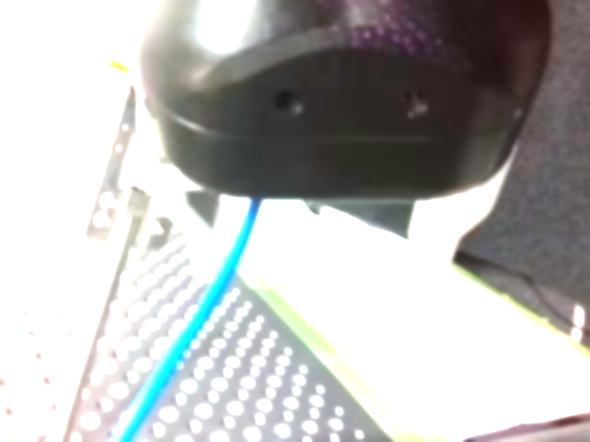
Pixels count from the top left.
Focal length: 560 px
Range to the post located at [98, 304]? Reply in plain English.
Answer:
Depth: 20.4 centimetres.
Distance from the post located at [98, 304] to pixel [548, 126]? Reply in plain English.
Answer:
About 73.7 centimetres apart.
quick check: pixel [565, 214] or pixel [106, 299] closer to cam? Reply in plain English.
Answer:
That's pixel [106, 299].
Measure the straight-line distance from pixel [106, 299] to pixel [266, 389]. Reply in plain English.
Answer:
It's about 15.6 centimetres.
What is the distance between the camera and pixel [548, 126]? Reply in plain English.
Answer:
That's 78.8 centimetres.
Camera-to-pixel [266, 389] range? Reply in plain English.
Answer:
About 33.1 centimetres from the camera.
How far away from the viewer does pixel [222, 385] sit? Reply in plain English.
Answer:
Roughly 32.1 centimetres.
